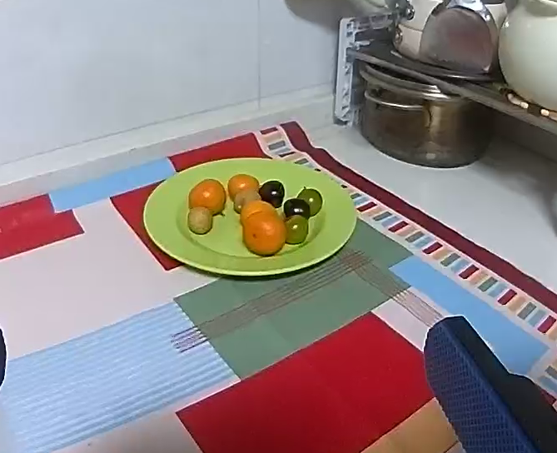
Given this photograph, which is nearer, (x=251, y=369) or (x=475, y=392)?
(x=475, y=392)

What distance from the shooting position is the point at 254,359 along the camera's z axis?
0.39 metres

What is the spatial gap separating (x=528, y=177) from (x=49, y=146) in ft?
2.03

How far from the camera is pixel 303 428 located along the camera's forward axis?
33.1cm

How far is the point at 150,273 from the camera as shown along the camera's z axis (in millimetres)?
462

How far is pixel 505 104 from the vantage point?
52.0 centimetres

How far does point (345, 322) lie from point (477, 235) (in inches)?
8.18

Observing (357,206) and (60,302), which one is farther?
(357,206)

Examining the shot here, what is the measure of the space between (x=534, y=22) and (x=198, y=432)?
0.49m

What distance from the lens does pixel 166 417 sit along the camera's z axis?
0.33 metres

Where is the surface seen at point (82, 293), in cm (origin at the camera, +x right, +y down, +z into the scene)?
(-17.5, 6.3, 43.4)

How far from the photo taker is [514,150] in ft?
2.35

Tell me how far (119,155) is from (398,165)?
0.36 meters

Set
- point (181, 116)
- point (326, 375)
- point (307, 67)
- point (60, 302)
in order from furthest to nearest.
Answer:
point (307, 67) > point (181, 116) > point (60, 302) > point (326, 375)

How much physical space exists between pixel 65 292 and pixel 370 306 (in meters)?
0.27

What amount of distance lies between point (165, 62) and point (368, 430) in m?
0.46

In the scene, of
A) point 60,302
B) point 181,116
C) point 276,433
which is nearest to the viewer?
point 276,433

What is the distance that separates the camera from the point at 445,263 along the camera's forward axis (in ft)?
1.60

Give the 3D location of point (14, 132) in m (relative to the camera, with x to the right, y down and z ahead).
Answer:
(-0.288, -0.099, 0.500)

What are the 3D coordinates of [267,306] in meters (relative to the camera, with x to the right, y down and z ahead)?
(-0.009, 0.068, 0.436)

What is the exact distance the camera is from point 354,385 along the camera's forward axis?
364 mm

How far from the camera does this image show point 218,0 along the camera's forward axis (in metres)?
0.57

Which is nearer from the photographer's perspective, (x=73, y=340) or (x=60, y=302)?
(x=73, y=340)
